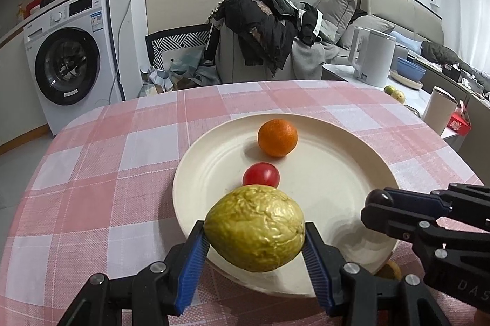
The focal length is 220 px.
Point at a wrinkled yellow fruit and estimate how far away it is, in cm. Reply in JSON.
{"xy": [256, 226], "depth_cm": 10.3}
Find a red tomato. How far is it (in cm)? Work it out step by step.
Position in the image: (261, 172)
Endpoints: (244, 173), (279, 175)
Size in pixels = √((279 − 244)² + (175 − 173)²) = 35 px
True size ≈ 3.4 cm
Distance = focal length × true size / size in pixels = 220 × 3.4 / 35 = 21.4 cm
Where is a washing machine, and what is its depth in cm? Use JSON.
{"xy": [82, 84], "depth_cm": 105.4}
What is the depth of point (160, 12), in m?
1.384
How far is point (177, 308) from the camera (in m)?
0.060
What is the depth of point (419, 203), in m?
0.127
